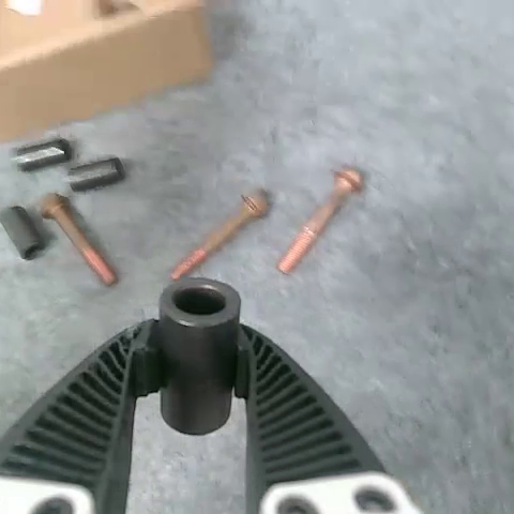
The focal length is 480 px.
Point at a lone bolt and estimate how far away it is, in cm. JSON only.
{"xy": [78, 237], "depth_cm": 31.3}
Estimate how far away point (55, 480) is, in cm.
7.9
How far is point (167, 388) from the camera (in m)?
0.125
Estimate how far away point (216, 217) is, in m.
0.310
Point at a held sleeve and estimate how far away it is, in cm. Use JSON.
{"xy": [198, 349], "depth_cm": 11.4}
